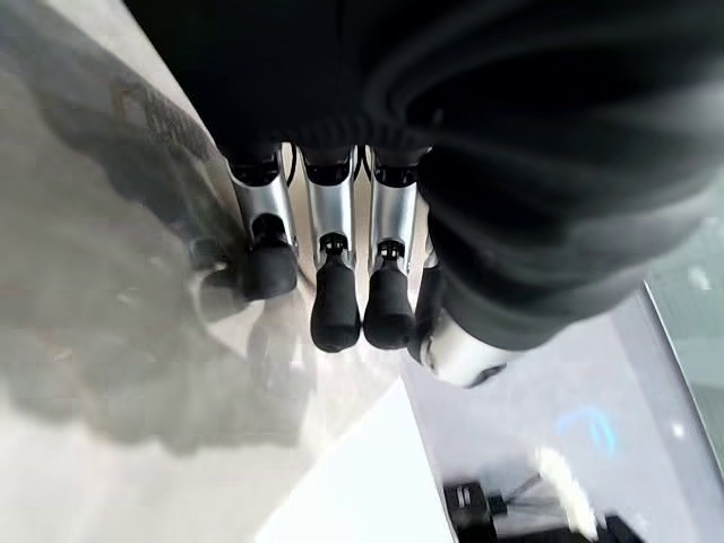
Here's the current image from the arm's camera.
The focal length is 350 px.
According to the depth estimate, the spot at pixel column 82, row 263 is 0.078 metres from the camera.
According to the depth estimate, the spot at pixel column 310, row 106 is 0.068 metres from the camera.
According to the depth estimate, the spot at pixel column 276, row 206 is 0.122 metres from the camera.
